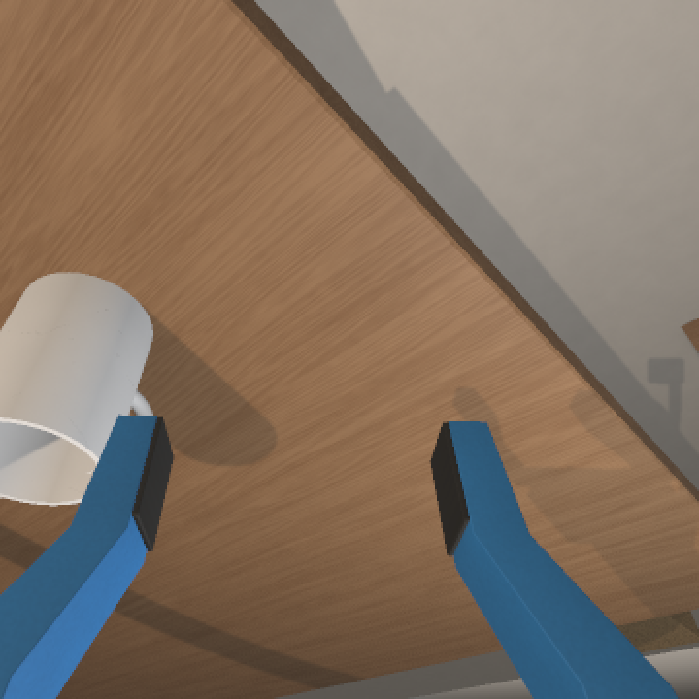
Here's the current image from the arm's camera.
Operator: Is the mug positioned less than 300 mm from the arm's fingertips?
(a) No (b) Yes
Robot: (b) Yes
Operator: Is the surface at (286,212) further left than the gripper is?
(a) Yes (b) No
Robot: (a) Yes
Operator: In this image, is the surface at (515,428) less than 500 mm from the tips of the fingers?
(a) Yes (b) No
Robot: (a) Yes
Operator: Tell me how much farther the gripper must advance to line up with the surface at (286,212).
(a) 318 mm (b) 166 mm (c) 609 mm (d) 87 mm
Robot: (b) 166 mm
Operator: How far past the fingertips, in the pointing direction, is the surface at (88,463)?
(a) 93 mm (b) 59 mm (c) 233 mm (d) 147 mm
Robot: (a) 93 mm
